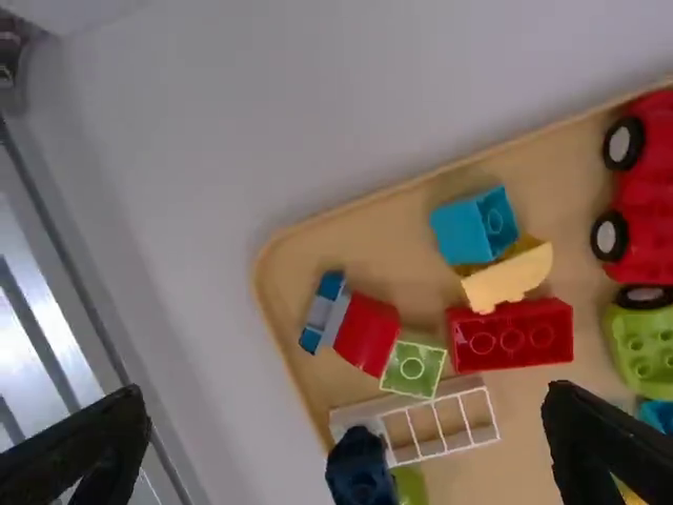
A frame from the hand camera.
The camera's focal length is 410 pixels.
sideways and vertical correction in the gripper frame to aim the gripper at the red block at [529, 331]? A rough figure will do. Right: 10 centimeters, down: 7 centimeters.
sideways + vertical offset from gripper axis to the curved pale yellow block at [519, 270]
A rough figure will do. Right: 9 centimeters, down: 3 centimeters.
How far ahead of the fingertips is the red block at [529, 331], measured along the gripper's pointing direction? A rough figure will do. 12 centimeters.
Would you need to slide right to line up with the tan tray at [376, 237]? Yep.
